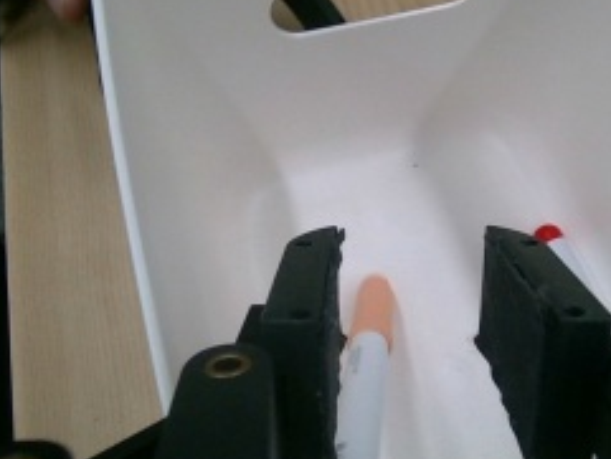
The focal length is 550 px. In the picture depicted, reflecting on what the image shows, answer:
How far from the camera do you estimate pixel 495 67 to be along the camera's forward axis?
0.240 meters

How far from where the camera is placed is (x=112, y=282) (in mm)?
258

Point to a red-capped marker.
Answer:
(556, 239)

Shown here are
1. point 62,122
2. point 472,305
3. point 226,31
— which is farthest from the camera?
point 62,122

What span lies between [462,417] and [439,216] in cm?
9.3

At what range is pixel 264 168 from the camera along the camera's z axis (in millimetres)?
258

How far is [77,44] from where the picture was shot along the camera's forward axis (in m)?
0.318

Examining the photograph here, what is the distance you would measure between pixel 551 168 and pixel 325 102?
0.112 m

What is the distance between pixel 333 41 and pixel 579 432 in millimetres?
171

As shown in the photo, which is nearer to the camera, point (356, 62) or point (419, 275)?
point (356, 62)

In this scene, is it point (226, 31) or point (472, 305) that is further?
point (472, 305)

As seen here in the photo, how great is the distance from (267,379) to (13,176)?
0.257 meters

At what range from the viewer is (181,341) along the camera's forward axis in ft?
0.366

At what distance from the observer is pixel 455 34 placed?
22.3 centimetres

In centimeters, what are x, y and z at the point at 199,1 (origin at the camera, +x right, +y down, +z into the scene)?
(-3.3, -7.1, 17.7)

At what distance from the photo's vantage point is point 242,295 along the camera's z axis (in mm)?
240

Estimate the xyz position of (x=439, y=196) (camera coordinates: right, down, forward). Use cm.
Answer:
(6.7, -1.6, 26.7)

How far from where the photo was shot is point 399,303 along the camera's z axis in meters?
0.246

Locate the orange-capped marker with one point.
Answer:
[368,374]
